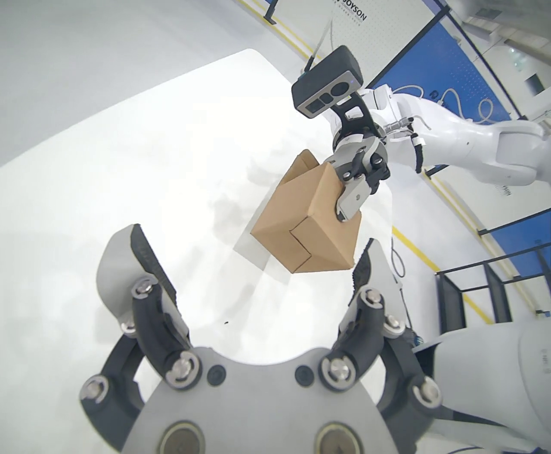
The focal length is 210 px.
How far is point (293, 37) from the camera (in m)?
2.346
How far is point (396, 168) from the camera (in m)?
2.429
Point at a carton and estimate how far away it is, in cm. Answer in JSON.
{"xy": [297, 222], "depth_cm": 18.2}
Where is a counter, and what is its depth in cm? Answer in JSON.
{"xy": [129, 171], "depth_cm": 24.9}
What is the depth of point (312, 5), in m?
2.078
